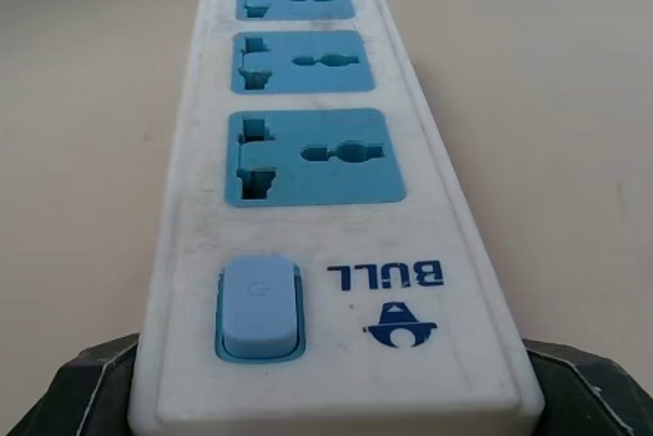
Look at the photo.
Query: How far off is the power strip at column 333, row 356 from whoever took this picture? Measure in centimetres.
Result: Around 8 centimetres.
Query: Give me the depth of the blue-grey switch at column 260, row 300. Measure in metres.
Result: Around 0.08 metres.
